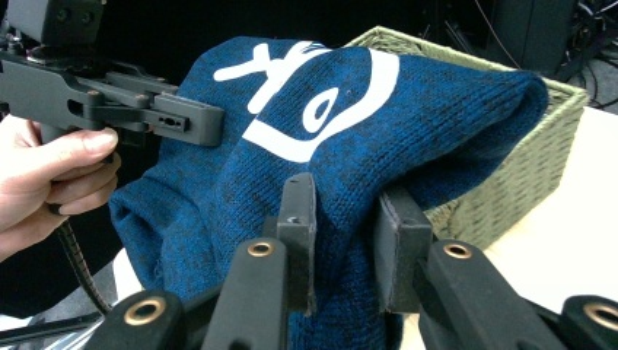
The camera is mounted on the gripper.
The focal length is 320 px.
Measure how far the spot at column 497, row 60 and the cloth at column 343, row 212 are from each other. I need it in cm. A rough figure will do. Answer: 151 centimeters
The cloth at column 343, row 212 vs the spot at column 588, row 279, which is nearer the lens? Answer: the cloth at column 343, row 212
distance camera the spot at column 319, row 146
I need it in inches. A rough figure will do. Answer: 4 inches
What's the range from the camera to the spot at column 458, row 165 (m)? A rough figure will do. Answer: 0.10 meters
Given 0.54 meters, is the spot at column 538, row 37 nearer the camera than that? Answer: no
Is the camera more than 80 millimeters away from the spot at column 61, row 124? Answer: yes
